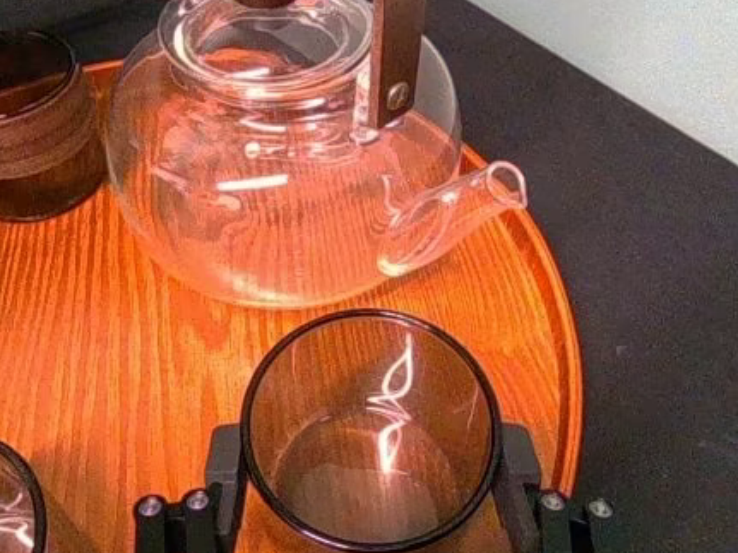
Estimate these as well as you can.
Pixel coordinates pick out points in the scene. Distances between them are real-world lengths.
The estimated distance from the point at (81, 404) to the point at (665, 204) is 10.7 inches.
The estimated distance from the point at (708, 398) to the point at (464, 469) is 4.8 inches.
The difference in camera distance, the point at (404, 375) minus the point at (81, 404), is -1.7 inches.
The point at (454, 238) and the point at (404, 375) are 2.3 inches apart.
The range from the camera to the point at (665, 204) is 12.7 inches.
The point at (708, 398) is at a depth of 10.1 inches.
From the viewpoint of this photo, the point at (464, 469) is 7.5 inches away.
